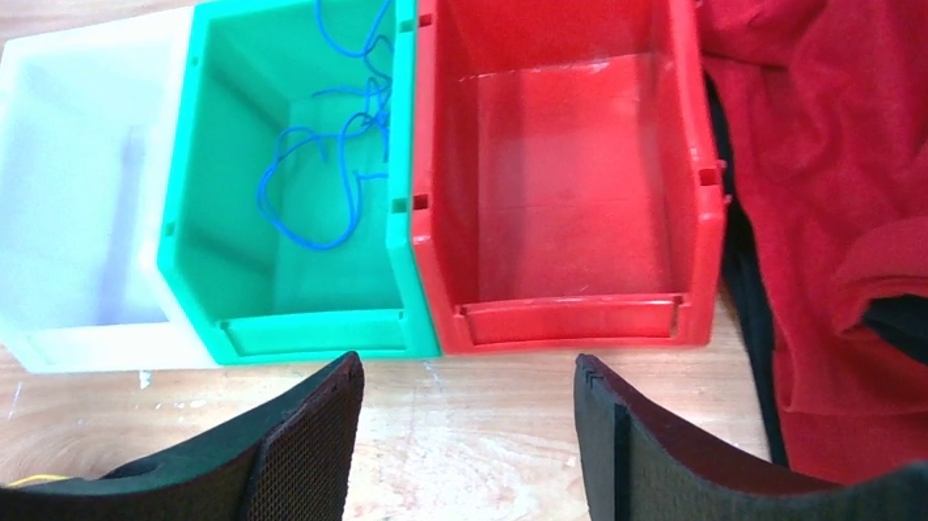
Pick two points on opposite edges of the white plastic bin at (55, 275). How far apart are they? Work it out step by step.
Actual size ≈ 18.6 cm
Edge pixels: (64, 31), (85, 371)
Size in pixels = √((85 - 64)² + (371 - 31)²) = 341 px
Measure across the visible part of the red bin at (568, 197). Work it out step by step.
Actual size ≈ 12.1 cm
Edge pixels: (414, 168), (719, 168)
Size in pixels = 719 - 414 = 305 px
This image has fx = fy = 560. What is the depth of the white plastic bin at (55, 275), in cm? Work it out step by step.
Distance from the camera = focal length × actual size / size in pixels = 560 × 18.6 / 341 = 30.5 cm
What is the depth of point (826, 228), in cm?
25.1
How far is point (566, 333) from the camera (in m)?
0.25
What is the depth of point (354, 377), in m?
0.14
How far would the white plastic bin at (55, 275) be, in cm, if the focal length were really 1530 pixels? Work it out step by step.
Distance from the camera = focal length × actual size / size in pixels = 1530 × 18.6 / 341 = 83.5 cm
